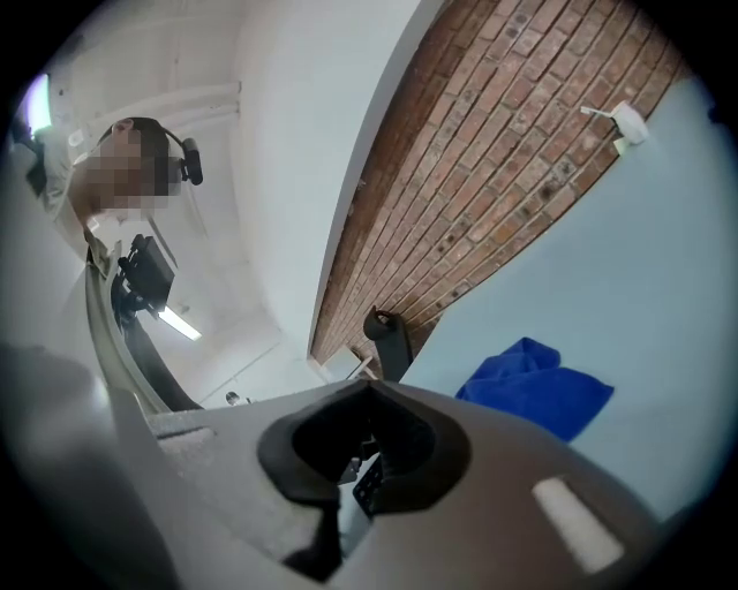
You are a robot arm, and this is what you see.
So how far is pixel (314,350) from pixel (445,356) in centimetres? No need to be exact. 310 cm
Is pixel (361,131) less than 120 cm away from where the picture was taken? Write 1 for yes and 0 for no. 1
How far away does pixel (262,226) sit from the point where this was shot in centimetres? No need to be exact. 143 cm
